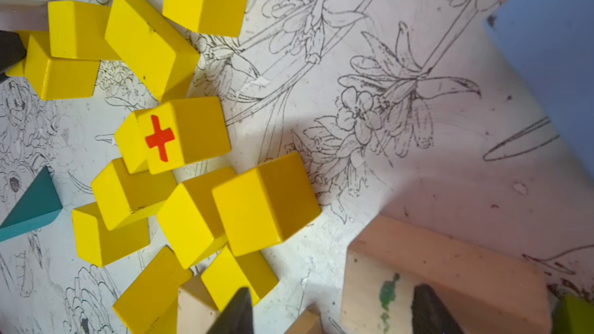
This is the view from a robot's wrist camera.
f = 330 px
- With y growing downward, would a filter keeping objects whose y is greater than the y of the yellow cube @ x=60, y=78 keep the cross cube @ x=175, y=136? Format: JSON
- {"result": "yes"}
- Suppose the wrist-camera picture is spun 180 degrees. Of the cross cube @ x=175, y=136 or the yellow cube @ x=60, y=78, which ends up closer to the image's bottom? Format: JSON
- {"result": "the yellow cube"}
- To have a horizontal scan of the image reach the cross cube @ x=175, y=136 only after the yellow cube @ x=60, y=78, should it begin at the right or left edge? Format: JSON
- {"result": "left"}
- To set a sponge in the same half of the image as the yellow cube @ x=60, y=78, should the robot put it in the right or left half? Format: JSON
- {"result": "left"}
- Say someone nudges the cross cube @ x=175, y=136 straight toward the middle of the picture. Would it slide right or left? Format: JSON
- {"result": "right"}
